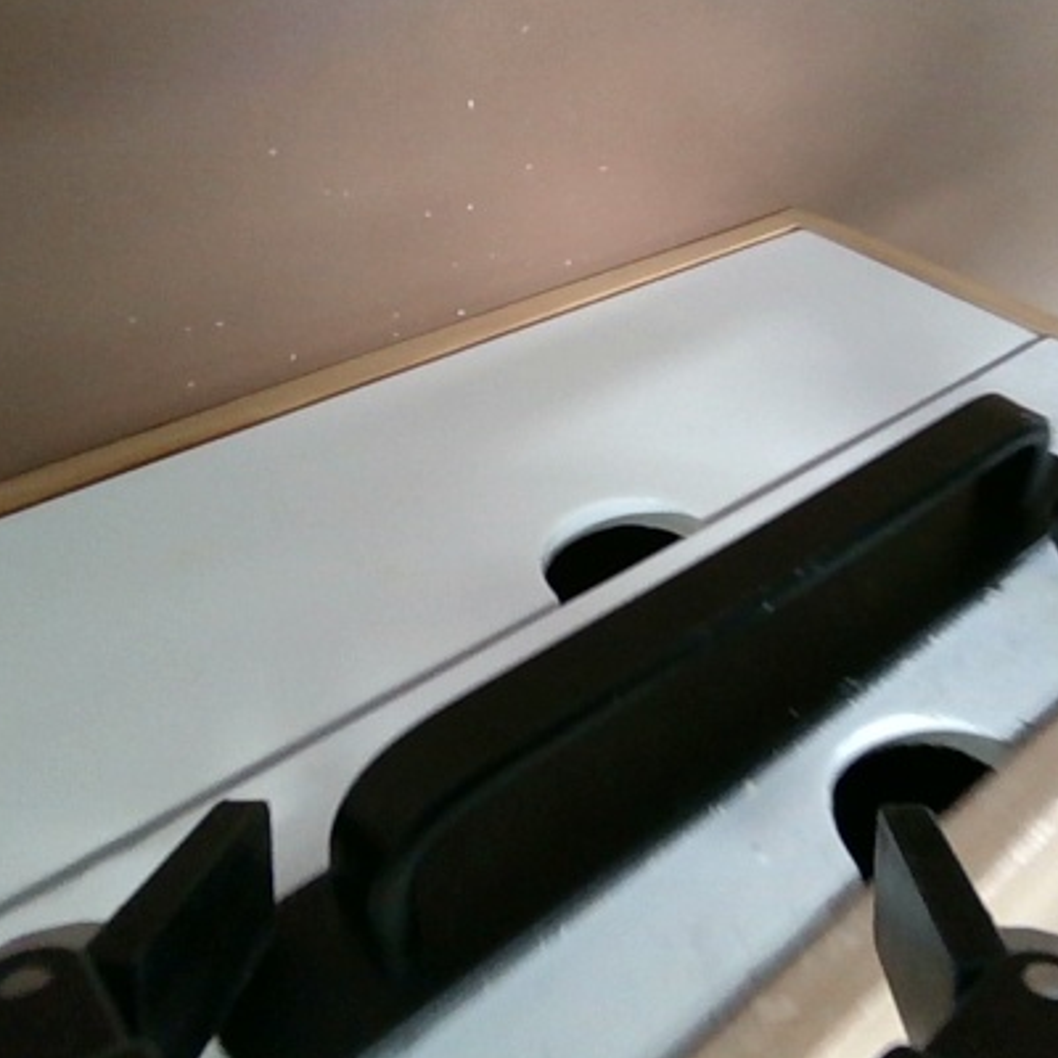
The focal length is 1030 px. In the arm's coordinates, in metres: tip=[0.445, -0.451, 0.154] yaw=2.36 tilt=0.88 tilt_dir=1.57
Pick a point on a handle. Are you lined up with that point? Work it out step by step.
Handle: at (718, 681)
Going straight down, the gripper lands at: (570, 818)
Gap right in the picture ~ 0.035 m
Gap up in the picture ~ 0.003 m
Picture right, in the arm's axes = (cos(yaw), sin(yaw)) = (cos(2.36), sin(2.36)) = (-0.710, 0.704)
Picture up, in the arm's axes = (-sin(yaw), cos(yaw)) = (-0.704, -0.710)
Move = gap right * picture right + gap up * picture up = 0.035 * (-0.710, 0.704) + 0.003 * (-0.704, -0.710) = (-0.027, 0.023) m
Target = tip + move = (0.445, -0.451) + (-0.027, 0.023) = (0.418, -0.428) m
Length of the move = sqrt((-0.027)**2 + 0.023**2) = 0.035 m
Lined up (within 0.02 m)? 0.035 >= 0.02, so no
